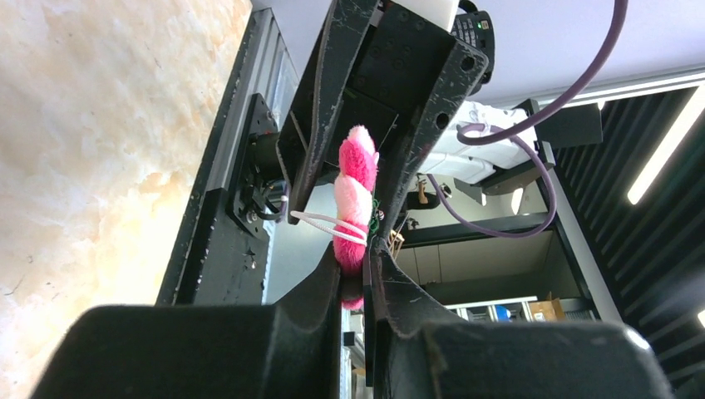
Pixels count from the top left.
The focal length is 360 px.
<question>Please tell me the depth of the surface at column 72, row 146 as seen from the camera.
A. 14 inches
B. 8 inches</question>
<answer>B</answer>
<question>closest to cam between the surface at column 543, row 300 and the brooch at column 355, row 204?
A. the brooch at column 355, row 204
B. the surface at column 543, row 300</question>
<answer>A</answer>
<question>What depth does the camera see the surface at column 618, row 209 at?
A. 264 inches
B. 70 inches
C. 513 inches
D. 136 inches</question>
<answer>D</answer>
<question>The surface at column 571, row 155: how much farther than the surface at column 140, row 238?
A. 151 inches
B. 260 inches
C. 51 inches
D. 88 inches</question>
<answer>A</answer>
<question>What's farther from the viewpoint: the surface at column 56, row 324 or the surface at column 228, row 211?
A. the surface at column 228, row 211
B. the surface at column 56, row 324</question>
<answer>A</answer>
